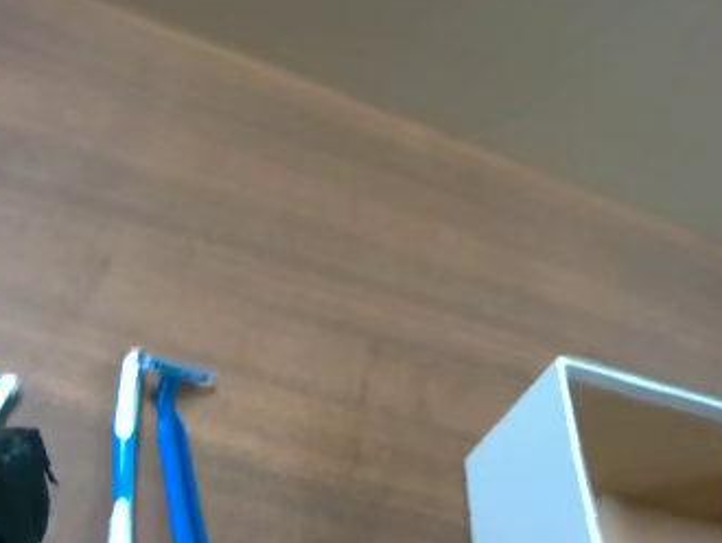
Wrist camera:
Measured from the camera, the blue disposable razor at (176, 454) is 33.2 cm away.
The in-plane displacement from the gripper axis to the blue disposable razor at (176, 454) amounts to 10.1 cm to the left and 17.6 cm down.
